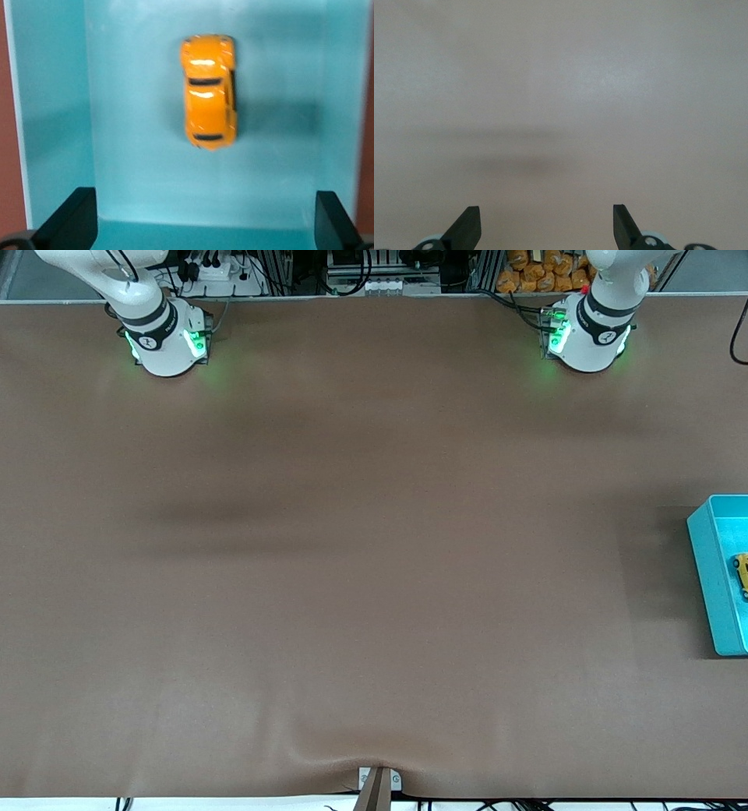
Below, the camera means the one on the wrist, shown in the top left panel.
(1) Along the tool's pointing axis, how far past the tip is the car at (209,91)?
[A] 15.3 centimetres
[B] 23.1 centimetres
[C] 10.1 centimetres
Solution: [A]
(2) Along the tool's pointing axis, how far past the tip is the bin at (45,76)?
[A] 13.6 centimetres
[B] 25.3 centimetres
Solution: [A]
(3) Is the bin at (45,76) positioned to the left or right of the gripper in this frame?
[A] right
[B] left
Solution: [B]
